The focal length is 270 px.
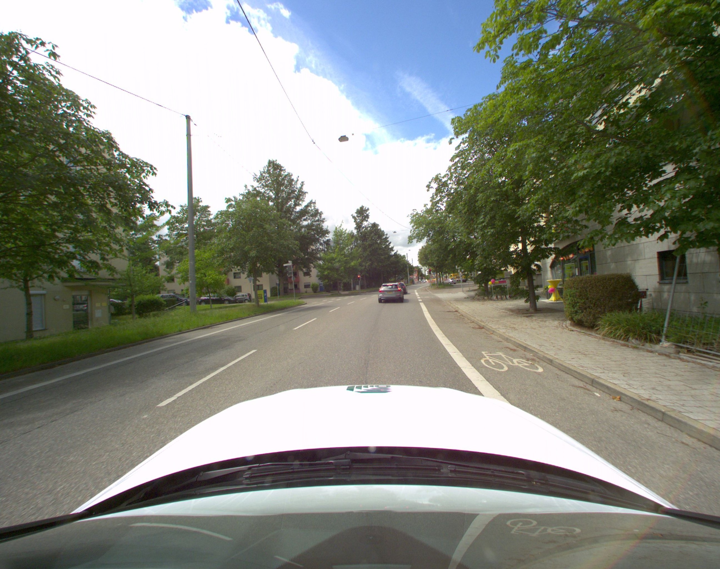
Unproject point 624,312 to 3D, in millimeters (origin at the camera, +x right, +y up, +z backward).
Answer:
(6286, -717, -6538)

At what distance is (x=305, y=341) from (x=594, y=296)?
790 centimetres

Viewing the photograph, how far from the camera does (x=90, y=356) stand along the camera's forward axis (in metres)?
7.44

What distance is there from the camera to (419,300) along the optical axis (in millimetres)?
20985

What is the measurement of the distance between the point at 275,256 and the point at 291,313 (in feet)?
15.3

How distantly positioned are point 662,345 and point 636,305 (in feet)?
9.19

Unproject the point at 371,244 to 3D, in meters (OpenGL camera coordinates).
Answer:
(1.32, 7.39, -52.97)

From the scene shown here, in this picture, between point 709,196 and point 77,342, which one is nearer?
point 709,196

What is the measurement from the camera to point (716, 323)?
4755 mm

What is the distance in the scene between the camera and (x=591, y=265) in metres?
11.4

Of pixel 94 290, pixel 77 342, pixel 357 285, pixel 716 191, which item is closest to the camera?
pixel 716 191

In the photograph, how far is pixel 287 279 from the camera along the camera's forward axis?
60272 millimetres

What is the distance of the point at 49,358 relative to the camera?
6.73m

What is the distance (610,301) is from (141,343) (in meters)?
14.2

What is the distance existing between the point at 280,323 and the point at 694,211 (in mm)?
11590

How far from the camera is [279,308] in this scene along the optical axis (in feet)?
68.5

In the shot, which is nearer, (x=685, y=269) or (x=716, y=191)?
(x=716, y=191)

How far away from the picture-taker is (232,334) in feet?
31.3

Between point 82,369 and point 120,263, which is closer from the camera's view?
point 82,369

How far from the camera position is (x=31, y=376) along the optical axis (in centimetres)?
584

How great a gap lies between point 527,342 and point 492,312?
585 cm

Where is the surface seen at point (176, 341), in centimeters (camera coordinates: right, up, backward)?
(-630, -194, -900)

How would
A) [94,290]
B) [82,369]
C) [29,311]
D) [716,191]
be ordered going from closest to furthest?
[716,191] < [82,369] < [29,311] < [94,290]
